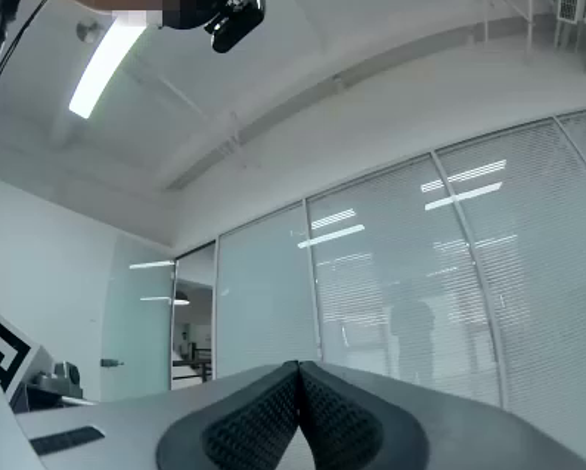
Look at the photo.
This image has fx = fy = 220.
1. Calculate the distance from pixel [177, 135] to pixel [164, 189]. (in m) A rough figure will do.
0.9 m.
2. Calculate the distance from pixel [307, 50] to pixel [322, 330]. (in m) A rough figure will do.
2.2 m.
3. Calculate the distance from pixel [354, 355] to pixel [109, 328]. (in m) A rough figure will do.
2.1 m.
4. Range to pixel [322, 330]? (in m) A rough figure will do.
1.4 m.
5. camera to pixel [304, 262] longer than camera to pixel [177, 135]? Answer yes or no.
No.
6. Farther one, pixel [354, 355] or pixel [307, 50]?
Pixel [307, 50].
